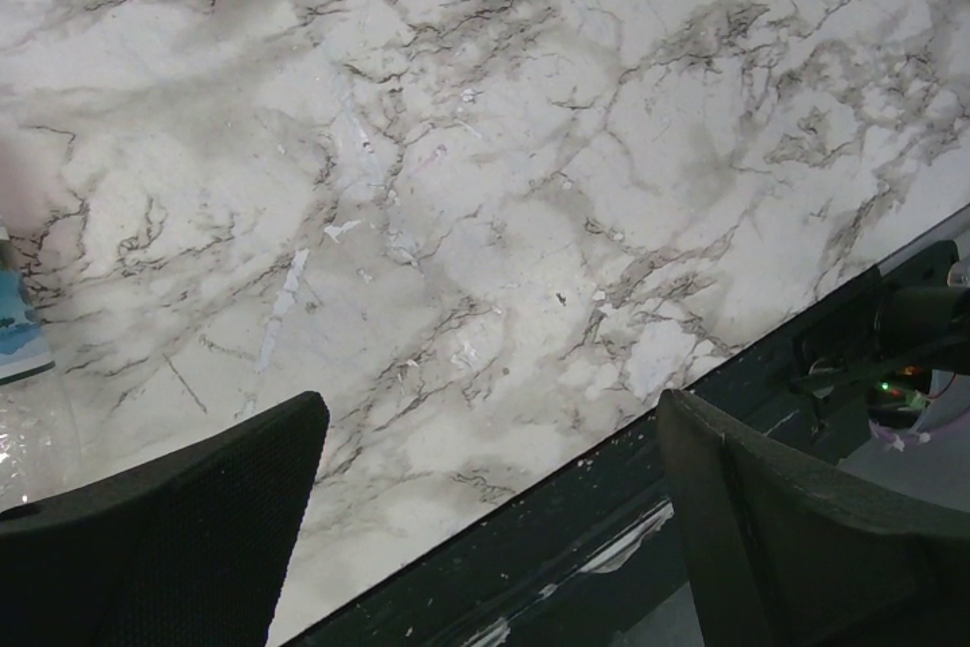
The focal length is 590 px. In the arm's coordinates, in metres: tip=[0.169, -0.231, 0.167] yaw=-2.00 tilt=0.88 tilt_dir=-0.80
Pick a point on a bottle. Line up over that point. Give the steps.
Bottle: at (11, 445)
Where the gripper would land: (371, 344)
Offset right in the image ≈ -0.147 m
Offset up in the image ≈ -0.037 m
Image right, in the arm's axes = (cos(yaw), sin(yaw)) = (cos(-2.00), sin(-2.00)) = (-0.416, -0.909)
Image up, in the arm's axes = (-sin(yaw), cos(yaw)) = (0.909, -0.416)
Move = offset right × image right + offset up × image up = -0.147 × (-0.416, -0.909) + (-0.037) × (0.909, -0.416) = (0.028, 0.149) m
Target = tip + move = (0.169, -0.231) + (0.028, 0.149) = (0.197, -0.082) m
Length of the move = √(0.028² + 0.149²) = 0.152 m
Lined up before the move (within 0.02 m)? 0.152 ≥ 0.02, so no
